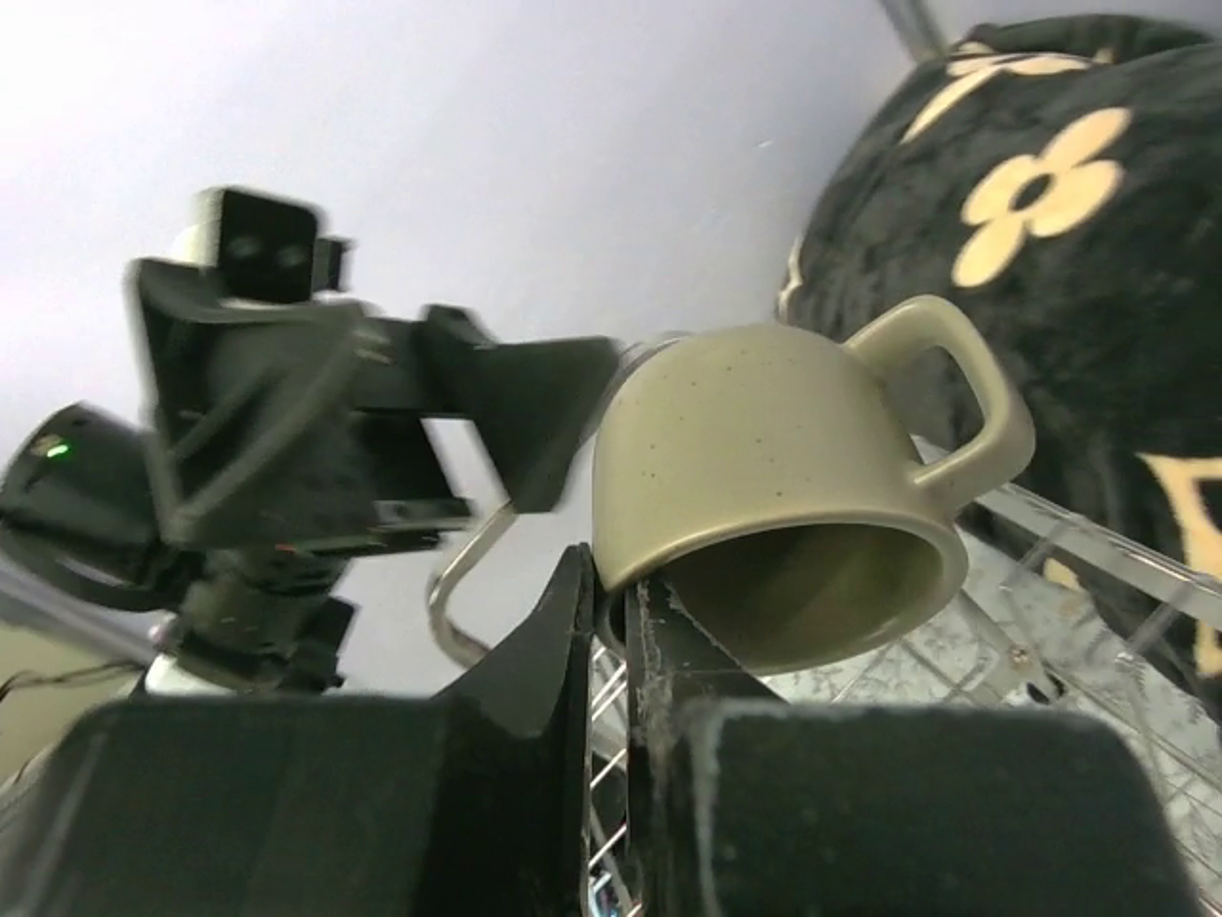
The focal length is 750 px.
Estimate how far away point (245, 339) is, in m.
0.197
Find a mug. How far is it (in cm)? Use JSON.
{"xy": [760, 476], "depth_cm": 11.2}
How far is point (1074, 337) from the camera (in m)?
0.415
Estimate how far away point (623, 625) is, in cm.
10.2
